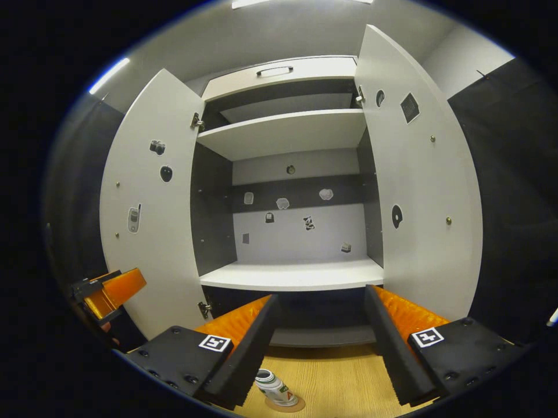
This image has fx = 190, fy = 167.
Query: Check which of the cabinet at (293, 275) and point (364, 116) is farther from the camera.
Result: The cabinet at (293, 275)
Query: Check which of point (233, 172) and point (234, 281) is farther from the camera.
Result: Point (233, 172)
Query: Check which of point (307, 288) and point (415, 231) is farther from the camera.
Result: Point (307, 288)
Query: Check which of point (178, 188) and point (219, 278) is farther from the camera.
Result: Point (219, 278)
